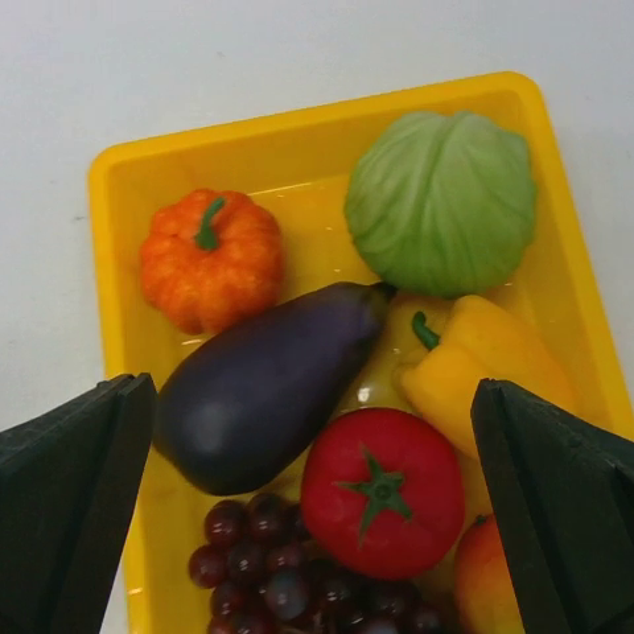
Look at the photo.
What are the coordinates, in cm, of the dark eggplant in a camera-centered frame with axes x right, y forward, z up? (-3.3, 26.7, -3.6)
To reach the orange pumpkin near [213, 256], what x, y, z offset in cm should be added to the fingertip position? Axes are the camera's: x right, y forward, z up. (-5.5, 15.1, 4.9)
